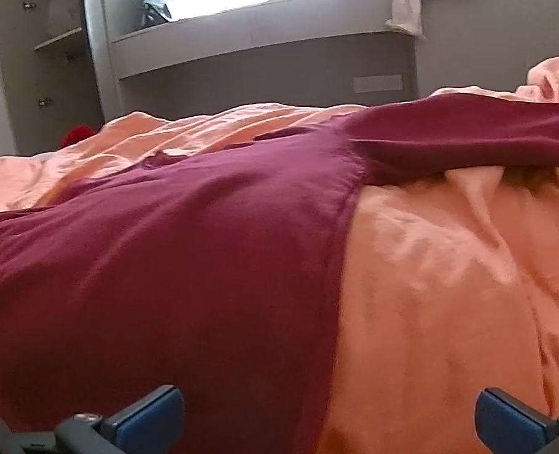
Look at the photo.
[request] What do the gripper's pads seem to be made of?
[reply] They seem to be made of rubber or soft plastic.
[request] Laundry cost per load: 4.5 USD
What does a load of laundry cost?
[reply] 4.5 USD
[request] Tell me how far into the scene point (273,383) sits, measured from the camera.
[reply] About 0.204m
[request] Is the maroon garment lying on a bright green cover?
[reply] No, the cover under it is orange or peach, not green.
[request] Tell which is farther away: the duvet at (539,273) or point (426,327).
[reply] The duvet at (539,273)
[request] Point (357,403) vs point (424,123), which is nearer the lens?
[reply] Point (357,403)
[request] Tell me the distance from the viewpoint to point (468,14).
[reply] About 1.616m
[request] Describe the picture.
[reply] A dark red garment is spread over rumpled orange bedding, with a grey panel and shelving behind it and two gripper tips at the bottom edge.
